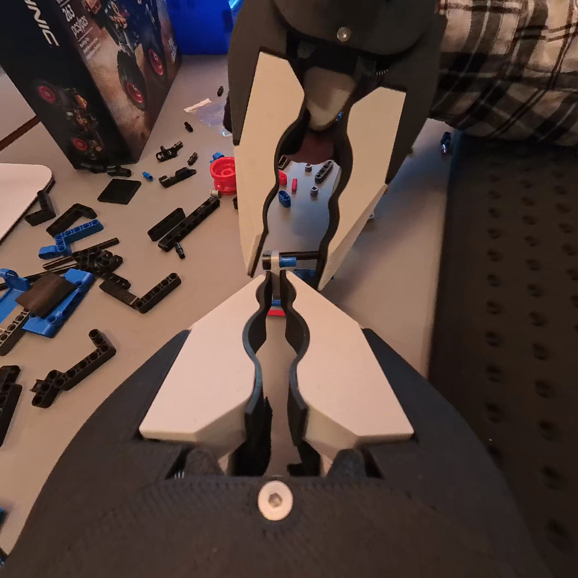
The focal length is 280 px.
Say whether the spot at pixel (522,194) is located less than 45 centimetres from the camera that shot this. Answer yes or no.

yes

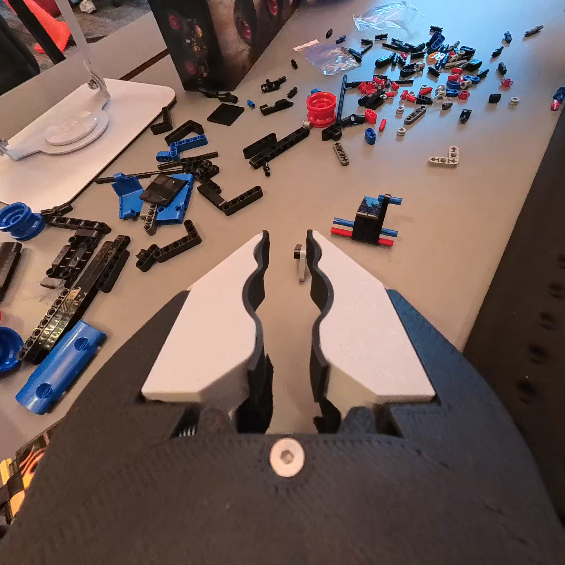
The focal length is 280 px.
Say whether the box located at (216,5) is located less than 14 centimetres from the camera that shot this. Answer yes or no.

no

